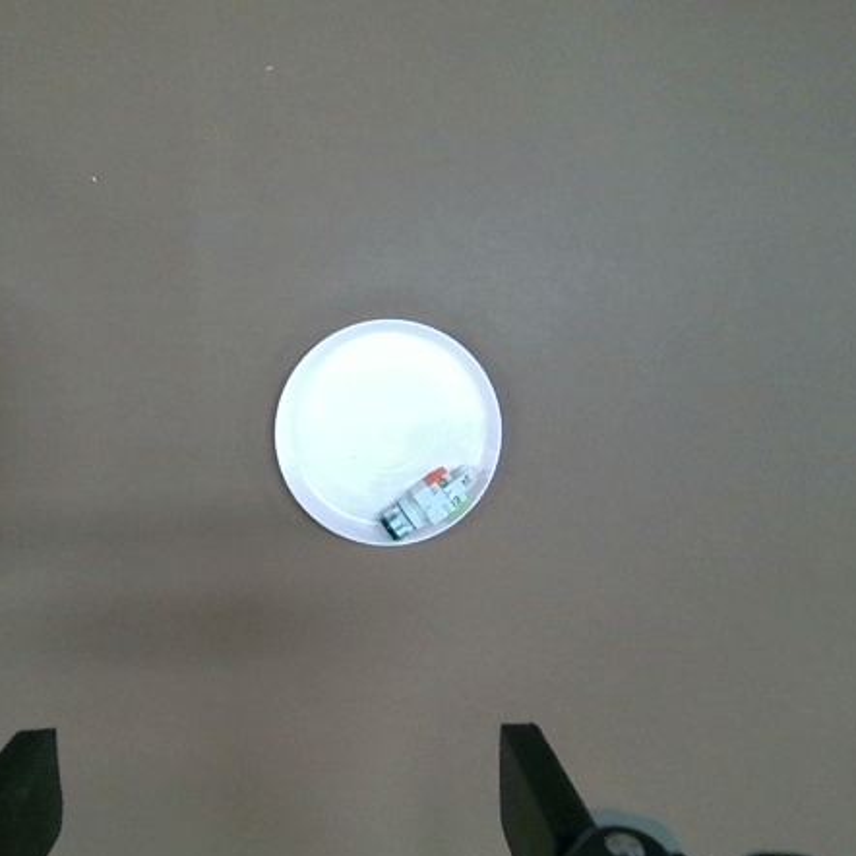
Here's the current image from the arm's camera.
Q: Planning a pinch grasp on the plate: how wide is it (cm)?
A: about 18.4 cm
Q: Find the depth of the plate. Measure in cm.
A: about 62.1 cm
